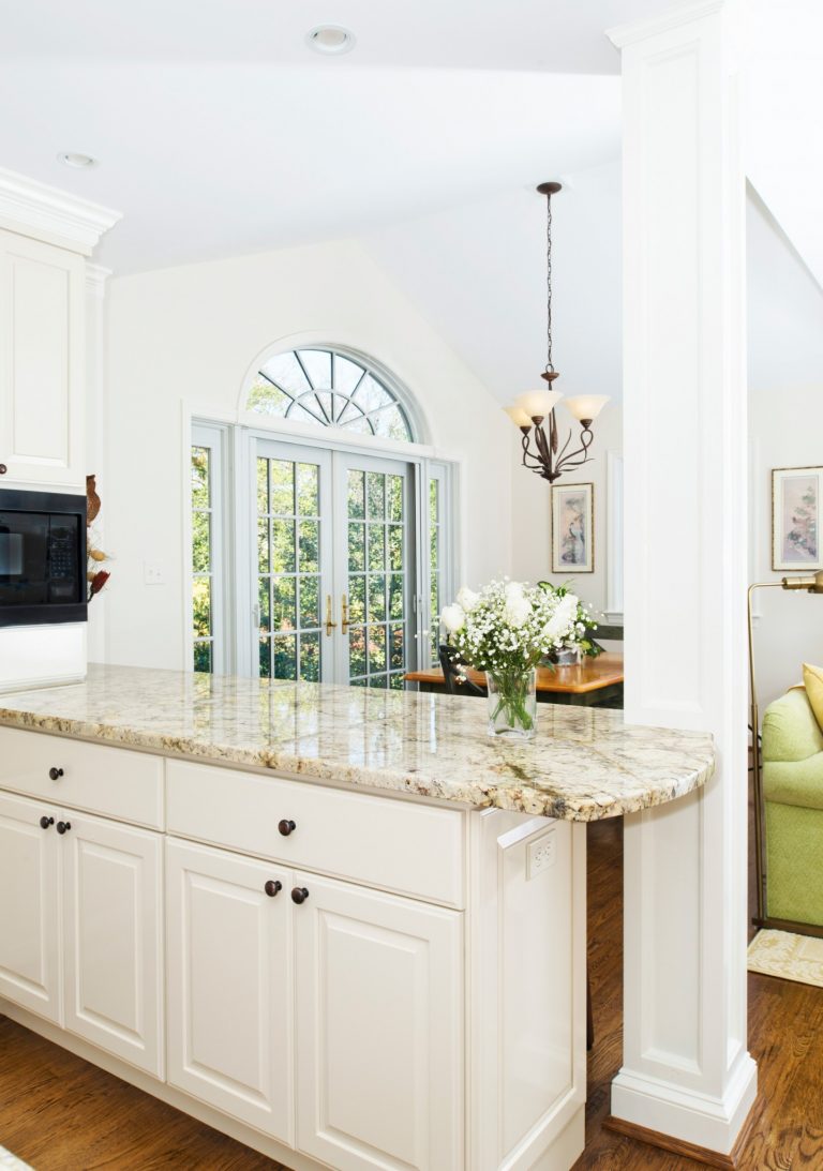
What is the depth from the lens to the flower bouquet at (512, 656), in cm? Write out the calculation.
Edge pixels: (515, 581), (515, 733)
True span parallel to the image plane ≈ 32.7 cm
Apparent span = 733 − 581 = 152 px
Focal length ≈ 870 px
Depth = focal length × true span ÷ apparent span = 870 × 32.7 ÷ 152 = 187.2 cm
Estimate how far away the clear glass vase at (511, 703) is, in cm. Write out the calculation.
Edge pixels: (511, 672), (511, 736)
True span parallel to the image plane ≈ 13.9 cm
Apparent span = 736 − 672 = 64 px
Depth = focal length × true span ÷ apparent span = 870 × 13.9 ÷ 64 = 189.0 cm
